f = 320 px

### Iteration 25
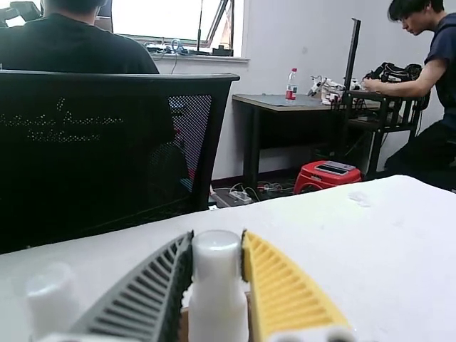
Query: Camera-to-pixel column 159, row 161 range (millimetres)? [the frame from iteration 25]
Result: 604 mm

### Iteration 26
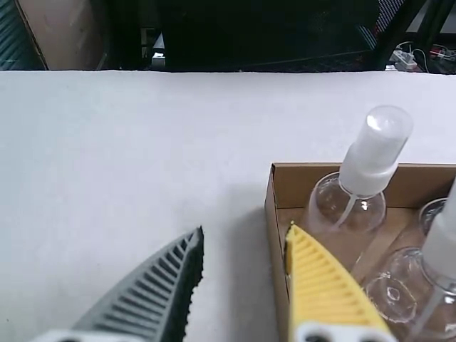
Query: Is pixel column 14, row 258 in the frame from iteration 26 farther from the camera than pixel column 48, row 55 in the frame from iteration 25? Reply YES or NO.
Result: NO

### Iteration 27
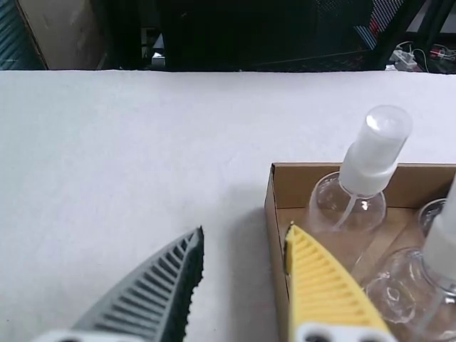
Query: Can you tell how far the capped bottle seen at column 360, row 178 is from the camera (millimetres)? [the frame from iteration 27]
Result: 156 mm
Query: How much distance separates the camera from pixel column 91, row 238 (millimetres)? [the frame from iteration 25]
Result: 428 mm
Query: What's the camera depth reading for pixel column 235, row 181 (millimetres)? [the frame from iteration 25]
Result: 2545 mm
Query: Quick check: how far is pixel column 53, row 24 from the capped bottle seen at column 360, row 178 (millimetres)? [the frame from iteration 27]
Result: 1241 mm
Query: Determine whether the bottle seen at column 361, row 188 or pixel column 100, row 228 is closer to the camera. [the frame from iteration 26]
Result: The bottle seen at column 361, row 188
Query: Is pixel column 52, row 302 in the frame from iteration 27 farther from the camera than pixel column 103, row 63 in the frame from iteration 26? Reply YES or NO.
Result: NO
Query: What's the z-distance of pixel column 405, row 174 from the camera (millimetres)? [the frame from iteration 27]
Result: 270 mm
